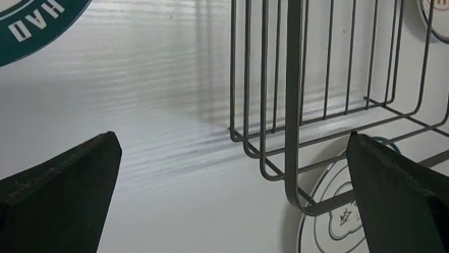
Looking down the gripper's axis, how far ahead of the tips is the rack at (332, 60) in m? 0.189 m
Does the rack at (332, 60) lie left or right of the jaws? right
